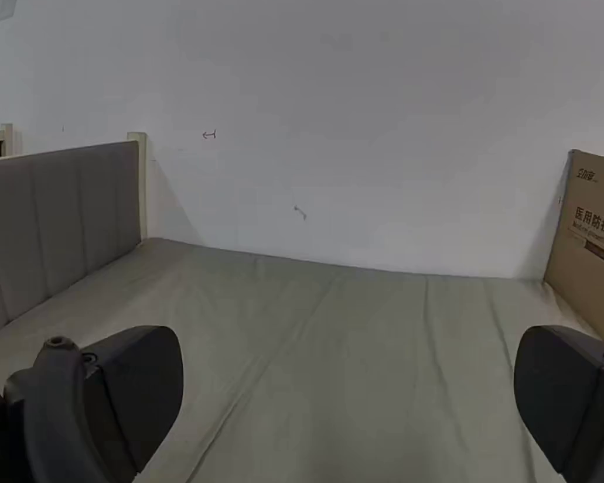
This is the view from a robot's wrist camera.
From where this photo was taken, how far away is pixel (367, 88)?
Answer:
91.7 centimeters
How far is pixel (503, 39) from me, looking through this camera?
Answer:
78.1 centimeters
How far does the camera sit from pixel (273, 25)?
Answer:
88.9 centimeters
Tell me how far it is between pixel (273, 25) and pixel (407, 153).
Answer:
59.0 centimeters
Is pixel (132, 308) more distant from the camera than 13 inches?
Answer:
Yes
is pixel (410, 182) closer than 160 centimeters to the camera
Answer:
Yes
